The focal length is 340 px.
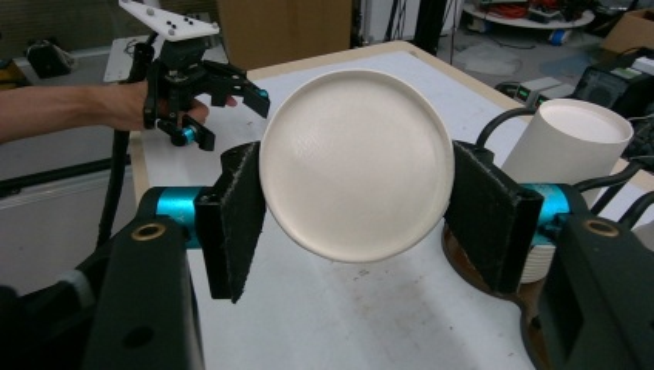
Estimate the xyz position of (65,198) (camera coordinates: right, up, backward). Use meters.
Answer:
(-1.039, -0.054, -1.324)

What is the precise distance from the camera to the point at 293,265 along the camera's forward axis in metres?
0.309

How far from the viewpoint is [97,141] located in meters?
1.578

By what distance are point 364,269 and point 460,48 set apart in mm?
2610

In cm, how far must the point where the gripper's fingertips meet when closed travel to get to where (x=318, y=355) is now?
18.6

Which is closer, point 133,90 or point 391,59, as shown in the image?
point 133,90

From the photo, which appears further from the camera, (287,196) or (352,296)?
(352,296)

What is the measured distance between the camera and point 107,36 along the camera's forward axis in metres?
2.335

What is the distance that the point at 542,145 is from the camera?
0.217 meters

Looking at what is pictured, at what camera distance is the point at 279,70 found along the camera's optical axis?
625mm

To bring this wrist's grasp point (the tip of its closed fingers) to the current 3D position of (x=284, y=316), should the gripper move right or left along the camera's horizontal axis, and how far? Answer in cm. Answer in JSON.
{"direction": "left", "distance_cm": 4.3}

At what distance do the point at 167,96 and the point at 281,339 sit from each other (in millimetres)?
275

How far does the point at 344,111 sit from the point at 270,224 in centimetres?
26.1

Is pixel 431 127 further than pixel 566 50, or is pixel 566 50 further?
pixel 566 50

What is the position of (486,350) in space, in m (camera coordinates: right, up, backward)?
(0.121, -0.126, -0.252)

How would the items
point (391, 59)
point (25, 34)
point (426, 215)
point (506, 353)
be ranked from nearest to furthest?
1. point (426, 215)
2. point (506, 353)
3. point (391, 59)
4. point (25, 34)

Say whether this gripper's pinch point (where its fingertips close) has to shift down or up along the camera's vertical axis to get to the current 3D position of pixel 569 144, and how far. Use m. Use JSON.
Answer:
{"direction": "up", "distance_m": 0.031}

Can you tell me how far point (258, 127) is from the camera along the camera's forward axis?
478 millimetres

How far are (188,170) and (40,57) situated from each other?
7.904 feet

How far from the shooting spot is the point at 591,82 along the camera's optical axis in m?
1.356

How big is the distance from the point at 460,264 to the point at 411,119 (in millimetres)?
235

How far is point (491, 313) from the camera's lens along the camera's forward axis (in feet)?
0.897

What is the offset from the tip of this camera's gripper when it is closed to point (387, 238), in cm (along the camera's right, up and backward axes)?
(0.9, -0.9, 1.5)

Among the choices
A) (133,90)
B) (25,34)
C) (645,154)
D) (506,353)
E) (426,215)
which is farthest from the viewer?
(25,34)

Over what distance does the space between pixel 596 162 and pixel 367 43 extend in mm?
2168

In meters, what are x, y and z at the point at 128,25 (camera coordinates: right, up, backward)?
(-1.405, 1.131, -2.362)

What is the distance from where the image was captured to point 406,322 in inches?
10.58
